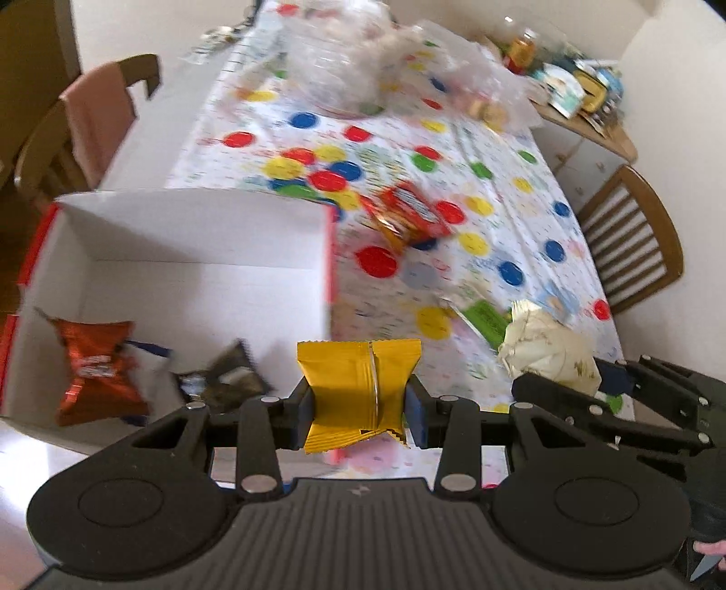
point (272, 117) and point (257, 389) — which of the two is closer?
point (257, 389)

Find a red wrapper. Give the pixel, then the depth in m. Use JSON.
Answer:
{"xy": [97, 369], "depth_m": 0.203}

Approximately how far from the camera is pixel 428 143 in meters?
0.52

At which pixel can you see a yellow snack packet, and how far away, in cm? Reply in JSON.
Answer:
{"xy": [360, 390], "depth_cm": 13.1}

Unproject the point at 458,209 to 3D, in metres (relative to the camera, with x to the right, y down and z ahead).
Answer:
(0.142, -0.133, 0.461)

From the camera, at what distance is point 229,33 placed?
577 millimetres

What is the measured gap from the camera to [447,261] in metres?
0.41

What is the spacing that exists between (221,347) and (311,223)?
0.476 feet

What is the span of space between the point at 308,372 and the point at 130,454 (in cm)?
7.9

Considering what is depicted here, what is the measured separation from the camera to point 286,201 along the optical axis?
26.8cm

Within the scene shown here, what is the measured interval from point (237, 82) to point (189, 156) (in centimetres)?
19.2

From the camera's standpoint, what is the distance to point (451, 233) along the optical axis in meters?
0.43

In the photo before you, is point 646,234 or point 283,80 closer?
point 283,80

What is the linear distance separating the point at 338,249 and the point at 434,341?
14.9 centimetres

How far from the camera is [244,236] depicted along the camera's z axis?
0.31m

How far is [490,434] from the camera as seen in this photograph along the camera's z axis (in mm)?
89

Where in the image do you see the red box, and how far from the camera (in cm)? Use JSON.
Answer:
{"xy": [204, 281], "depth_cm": 32.8}

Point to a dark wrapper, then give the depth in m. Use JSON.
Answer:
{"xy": [223, 379], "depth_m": 0.257}

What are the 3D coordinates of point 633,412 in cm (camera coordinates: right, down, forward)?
(42.9, 17.2, 38.2)

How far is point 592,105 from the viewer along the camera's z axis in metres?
0.80

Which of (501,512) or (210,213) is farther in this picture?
(210,213)
